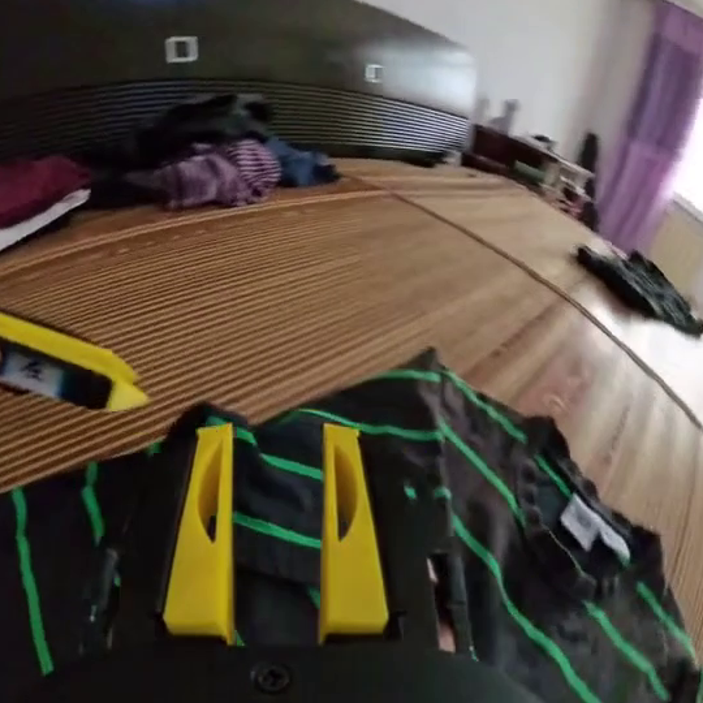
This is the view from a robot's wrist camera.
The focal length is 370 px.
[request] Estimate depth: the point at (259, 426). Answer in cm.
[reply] 38.7 cm
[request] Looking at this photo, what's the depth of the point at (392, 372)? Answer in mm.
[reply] 490 mm
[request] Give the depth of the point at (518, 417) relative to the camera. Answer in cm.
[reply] 49.2 cm
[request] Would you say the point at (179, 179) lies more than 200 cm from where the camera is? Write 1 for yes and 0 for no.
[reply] 0
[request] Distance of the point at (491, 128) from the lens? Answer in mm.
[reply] 2382 mm
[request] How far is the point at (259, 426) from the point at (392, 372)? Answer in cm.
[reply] 19.3 cm
